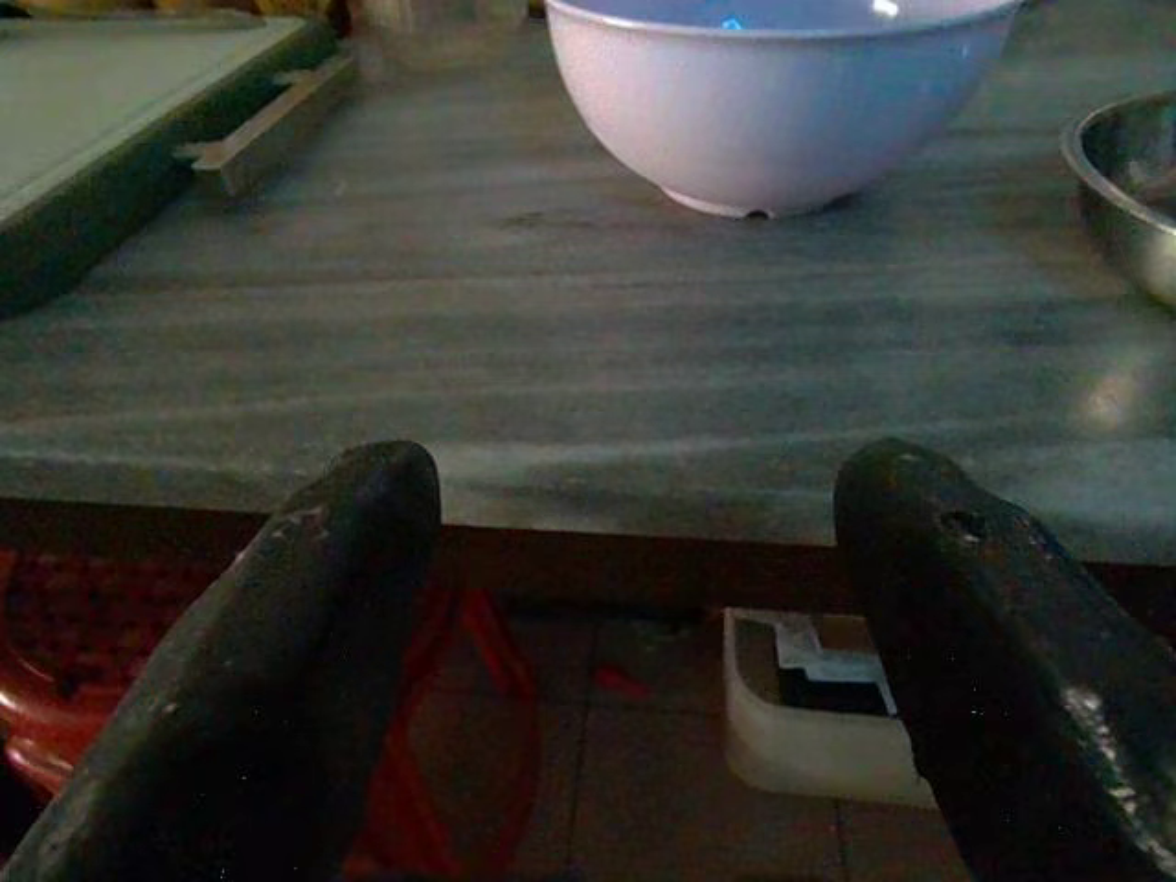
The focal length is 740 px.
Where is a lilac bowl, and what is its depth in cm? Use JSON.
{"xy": [772, 94], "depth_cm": 20.2}
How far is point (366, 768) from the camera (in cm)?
7.2
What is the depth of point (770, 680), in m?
0.692
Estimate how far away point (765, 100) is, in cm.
20.4
